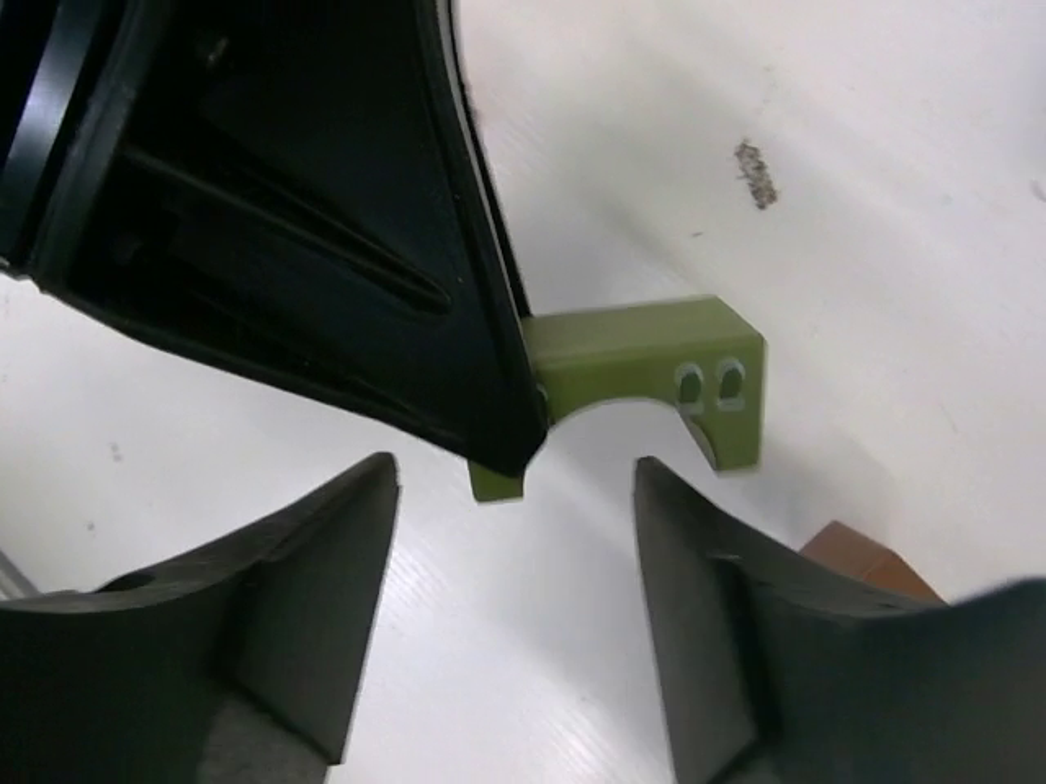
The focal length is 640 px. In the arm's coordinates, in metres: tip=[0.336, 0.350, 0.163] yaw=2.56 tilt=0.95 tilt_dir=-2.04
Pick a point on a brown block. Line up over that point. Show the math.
Brown block: at (837, 547)
Spot straight below the gripper: (512, 469)
Offset right in the picture ~ 0.105 m
Offset up in the picture ~ -0.036 m
Picture right, in the arm's axes = (cos(yaw), sin(yaw)) = (cos(2.56), sin(2.56)) = (-0.836, 0.549)
Picture up, in the arm's axes = (-sin(yaw), cos(yaw)) = (-0.549, -0.836)
Move = offset right * picture right + offset up * picture up = 0.105 * (-0.836, 0.549) + (-0.036) * (-0.549, -0.836) = (-0.068, 0.088) m
Target = tip + move = (0.336, 0.350) + (-0.068, 0.088) = (0.268, 0.438) m
Length of the move = sqrt((-0.068)**2 + 0.088**2) = 0.111 m
Lined up before moving (within 0.02 m)? 0.111 >= 0.02, so no
